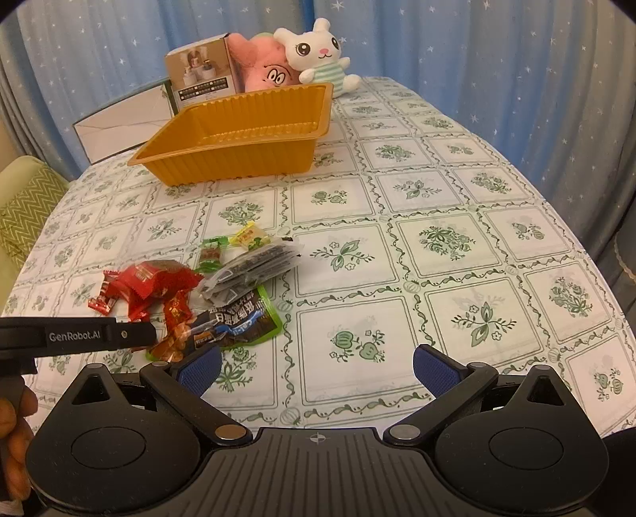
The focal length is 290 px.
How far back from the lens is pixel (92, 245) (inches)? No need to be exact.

Around 13 in

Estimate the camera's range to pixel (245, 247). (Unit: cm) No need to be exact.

Around 27 cm

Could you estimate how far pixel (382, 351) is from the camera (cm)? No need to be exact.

Around 20 cm

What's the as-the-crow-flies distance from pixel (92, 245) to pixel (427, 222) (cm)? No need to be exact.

Around 42 cm

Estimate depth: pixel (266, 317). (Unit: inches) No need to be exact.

Around 8 in

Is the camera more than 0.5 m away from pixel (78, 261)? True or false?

False

